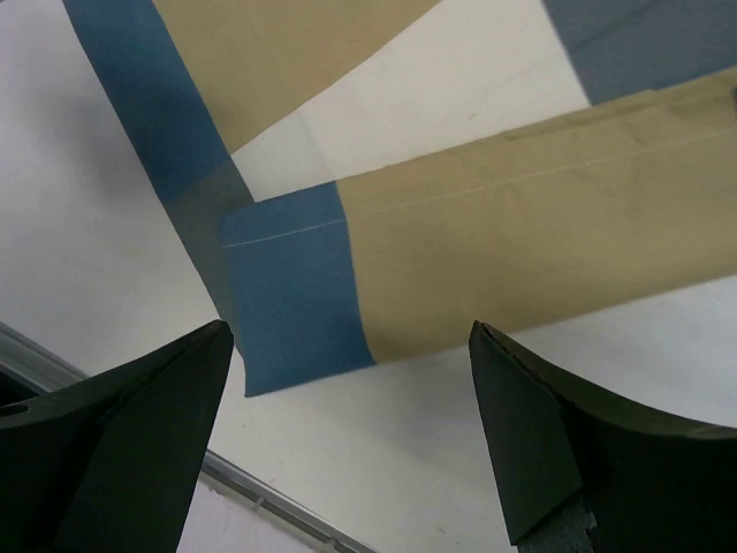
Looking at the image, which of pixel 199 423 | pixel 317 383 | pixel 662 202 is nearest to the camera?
pixel 199 423

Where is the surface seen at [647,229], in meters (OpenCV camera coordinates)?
(0.142, -0.027, 0.227)

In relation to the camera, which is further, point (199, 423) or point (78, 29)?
point (78, 29)

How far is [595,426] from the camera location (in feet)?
0.231

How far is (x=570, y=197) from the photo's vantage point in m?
0.235

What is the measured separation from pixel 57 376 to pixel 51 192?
160 millimetres

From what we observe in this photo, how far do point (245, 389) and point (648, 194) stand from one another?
0.280m

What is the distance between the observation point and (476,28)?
0.233m

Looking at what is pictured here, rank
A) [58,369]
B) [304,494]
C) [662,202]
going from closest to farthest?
[662,202] < [304,494] < [58,369]

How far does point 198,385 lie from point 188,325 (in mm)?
230

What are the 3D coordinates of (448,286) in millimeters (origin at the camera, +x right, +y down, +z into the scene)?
(47, 2, 265)

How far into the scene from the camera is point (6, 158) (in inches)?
14.17

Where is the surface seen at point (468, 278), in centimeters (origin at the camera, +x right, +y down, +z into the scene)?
(5.7, -0.3, 26.1)

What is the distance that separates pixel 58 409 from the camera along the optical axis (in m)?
0.076

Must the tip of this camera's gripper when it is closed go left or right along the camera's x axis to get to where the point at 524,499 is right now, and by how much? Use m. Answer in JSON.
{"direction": "right", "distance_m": 0.041}

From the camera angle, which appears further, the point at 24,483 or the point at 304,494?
the point at 304,494

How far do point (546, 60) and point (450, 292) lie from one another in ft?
0.430

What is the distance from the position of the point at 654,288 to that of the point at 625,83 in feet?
0.340

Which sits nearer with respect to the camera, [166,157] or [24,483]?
[24,483]

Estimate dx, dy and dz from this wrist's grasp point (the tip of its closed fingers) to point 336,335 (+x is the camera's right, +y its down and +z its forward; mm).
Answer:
(-14, 17, 144)

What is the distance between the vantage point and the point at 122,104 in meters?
0.311

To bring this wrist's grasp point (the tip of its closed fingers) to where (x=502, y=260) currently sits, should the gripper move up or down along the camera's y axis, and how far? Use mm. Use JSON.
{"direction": "up", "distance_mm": 29}

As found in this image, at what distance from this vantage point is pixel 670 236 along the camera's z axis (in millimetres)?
224

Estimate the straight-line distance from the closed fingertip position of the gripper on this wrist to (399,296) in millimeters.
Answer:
129

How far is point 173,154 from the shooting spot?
30.7 cm

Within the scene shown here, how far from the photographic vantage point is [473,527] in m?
0.292

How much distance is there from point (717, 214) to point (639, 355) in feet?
0.260
